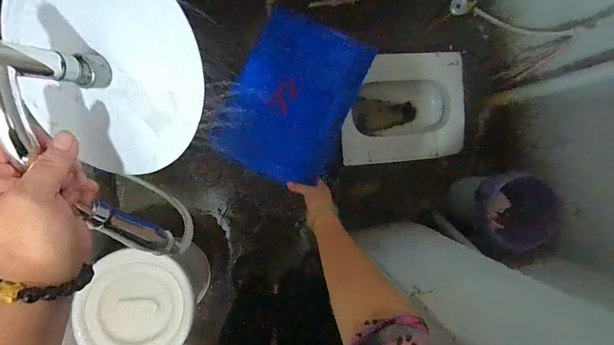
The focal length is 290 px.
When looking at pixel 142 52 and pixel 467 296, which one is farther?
pixel 467 296

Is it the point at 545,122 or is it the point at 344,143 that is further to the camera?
the point at 344,143

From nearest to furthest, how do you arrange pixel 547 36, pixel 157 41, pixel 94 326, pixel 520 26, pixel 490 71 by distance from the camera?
pixel 157 41 < pixel 94 326 < pixel 547 36 < pixel 520 26 < pixel 490 71

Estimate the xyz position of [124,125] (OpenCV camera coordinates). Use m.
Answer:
(-0.173, -0.045, 0.275)

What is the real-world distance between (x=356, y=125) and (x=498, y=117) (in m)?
0.531

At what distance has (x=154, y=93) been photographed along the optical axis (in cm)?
25.8

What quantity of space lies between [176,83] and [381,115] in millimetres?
1096

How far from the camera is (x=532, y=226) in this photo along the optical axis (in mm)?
802

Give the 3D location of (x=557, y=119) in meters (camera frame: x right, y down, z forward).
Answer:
(0.752, -0.159, 0.869)

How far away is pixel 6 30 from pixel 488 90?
1.321 metres

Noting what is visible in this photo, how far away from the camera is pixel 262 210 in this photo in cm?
96.4

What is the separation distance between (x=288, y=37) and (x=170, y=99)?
2.013 ft

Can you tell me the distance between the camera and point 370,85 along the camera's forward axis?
1.214 meters

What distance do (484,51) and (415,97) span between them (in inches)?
11.56

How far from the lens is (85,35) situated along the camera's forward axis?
248mm

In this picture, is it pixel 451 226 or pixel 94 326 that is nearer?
pixel 94 326

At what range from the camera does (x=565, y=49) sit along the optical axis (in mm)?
838

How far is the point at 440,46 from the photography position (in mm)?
1133

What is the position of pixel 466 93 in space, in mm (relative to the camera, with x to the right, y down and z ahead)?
(671, -332, 1215)

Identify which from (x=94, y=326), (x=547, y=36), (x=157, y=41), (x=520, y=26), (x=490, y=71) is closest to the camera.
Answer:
(x=157, y=41)

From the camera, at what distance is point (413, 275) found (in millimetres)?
1018

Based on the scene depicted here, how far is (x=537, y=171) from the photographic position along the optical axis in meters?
0.893

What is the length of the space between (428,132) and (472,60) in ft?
1.091
